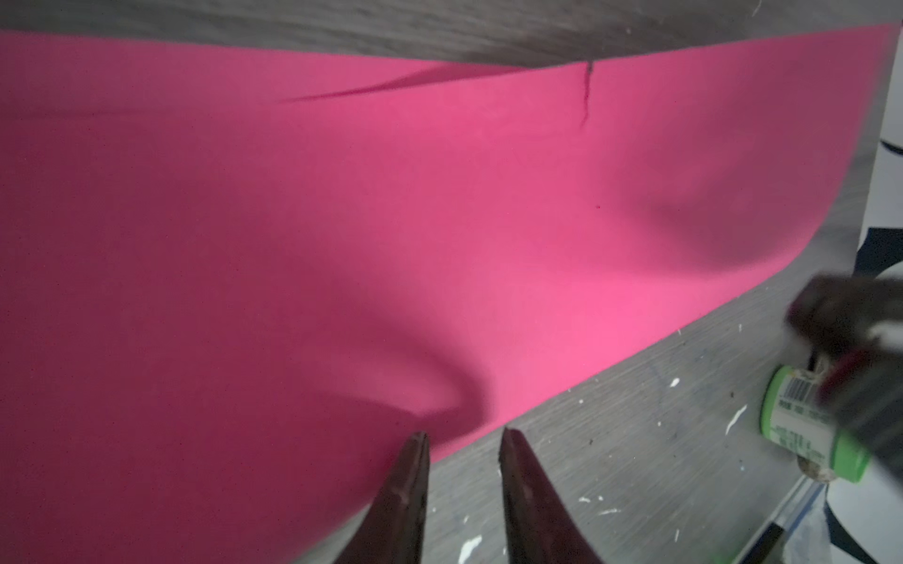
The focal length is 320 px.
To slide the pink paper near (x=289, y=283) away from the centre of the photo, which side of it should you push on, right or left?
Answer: right
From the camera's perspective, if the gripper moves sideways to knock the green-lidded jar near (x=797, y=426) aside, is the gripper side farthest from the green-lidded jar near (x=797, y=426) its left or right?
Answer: left
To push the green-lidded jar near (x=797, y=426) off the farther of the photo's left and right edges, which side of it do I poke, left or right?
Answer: right
